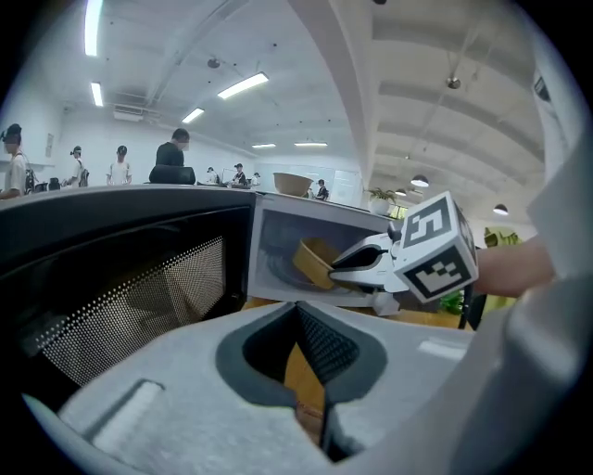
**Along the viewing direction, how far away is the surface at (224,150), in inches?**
It's 194.8 in away.

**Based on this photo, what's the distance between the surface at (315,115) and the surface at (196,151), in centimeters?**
Looks like 433.9 cm.

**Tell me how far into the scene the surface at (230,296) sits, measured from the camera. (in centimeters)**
Estimated at 23.6 cm.

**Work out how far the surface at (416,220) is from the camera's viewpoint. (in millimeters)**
127 mm, roughly.

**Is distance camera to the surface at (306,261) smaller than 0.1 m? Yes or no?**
No.

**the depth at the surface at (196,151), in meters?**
Roughly 4.112 m.

